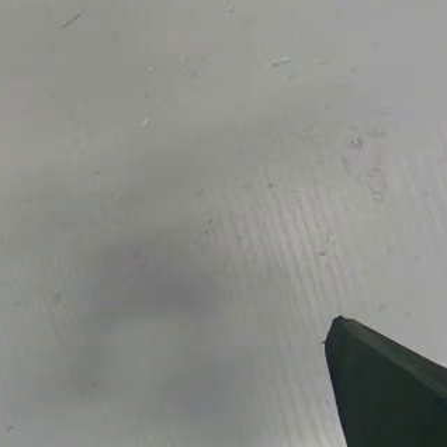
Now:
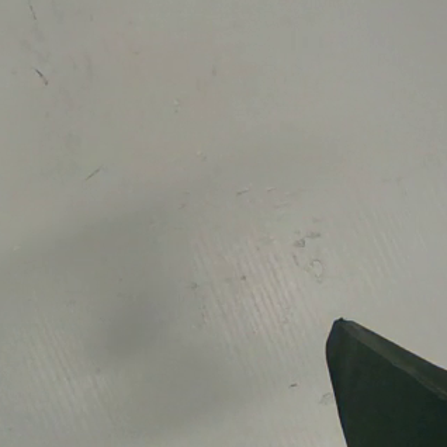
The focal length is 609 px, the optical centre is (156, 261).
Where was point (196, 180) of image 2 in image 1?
[214, 41]
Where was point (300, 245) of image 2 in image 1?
[354, 145]
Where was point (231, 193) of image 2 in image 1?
[263, 63]
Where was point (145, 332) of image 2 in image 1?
[125, 250]
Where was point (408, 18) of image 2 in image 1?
out of view
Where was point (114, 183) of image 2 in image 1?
[98, 37]
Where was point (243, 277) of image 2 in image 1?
[269, 185]
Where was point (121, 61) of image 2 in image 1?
out of view
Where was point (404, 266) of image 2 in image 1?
out of view
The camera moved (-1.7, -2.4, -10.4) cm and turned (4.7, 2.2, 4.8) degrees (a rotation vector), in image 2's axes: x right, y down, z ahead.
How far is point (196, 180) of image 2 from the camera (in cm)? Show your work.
Same point in image 1: (214, 41)
Lens distortion: small
Corrected for the turn = (214, 41) rotated by (-4.7, -2.2, -4.8) degrees = (173, 93)
Shift in y = 93 - 180 = -87 px
Pixels from centre = 93 - 261 = -168 px
Depth = (focal length · move down - pixels from centre · move ahead) / shift = (609 · (-2.4) - (-168) · (-10.4)) / (-87) = (-1461.6 - 1747.2) / (-87) = -3208.8 / (-87) = 36.9 cm
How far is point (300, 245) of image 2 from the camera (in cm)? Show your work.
Same point in image 1: (354, 145)
Lens distortion: small
Corrected for the turn = (354, 145) rotated by (-4.7, -2.2, -4.8) degrees = (318, 182)
Shift in y = 182 - 245 = -63 px
Pixels from centre = 182 - 261 = -79 px
Depth = (focal length · move down - pixels from centre · move ahead) / shift = (609 · (-2.4) - (-79) · (-10.4)) / (-63) = (-1461.6 - 821.6) / (-63) = -2283.2 / (-63) = 36.2 cm
